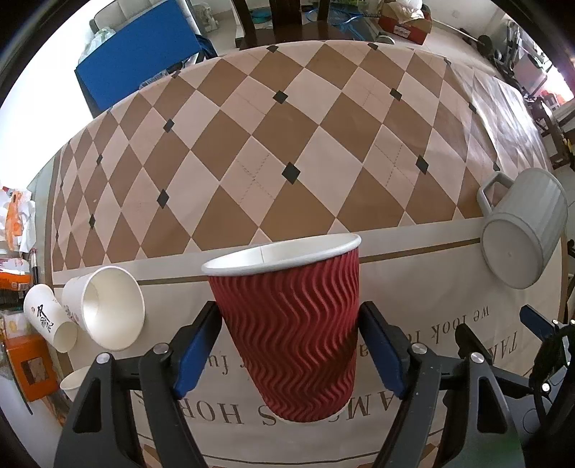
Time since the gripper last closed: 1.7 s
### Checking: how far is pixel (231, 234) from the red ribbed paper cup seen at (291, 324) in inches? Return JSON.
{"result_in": 4.3}

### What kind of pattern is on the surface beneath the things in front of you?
The surface has a brown and beige diamond pattern with small dark squares.

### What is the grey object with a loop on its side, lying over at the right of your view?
It is a grey mug lying on its side.

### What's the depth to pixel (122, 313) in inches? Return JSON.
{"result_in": 5.9}

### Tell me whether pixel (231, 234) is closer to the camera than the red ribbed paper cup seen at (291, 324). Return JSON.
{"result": false}

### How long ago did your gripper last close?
1.7 seconds ago

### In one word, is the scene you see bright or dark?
Bright

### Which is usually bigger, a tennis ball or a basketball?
A basketball is much bigger than a tennis ball.

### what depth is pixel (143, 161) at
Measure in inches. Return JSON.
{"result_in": 7.4}

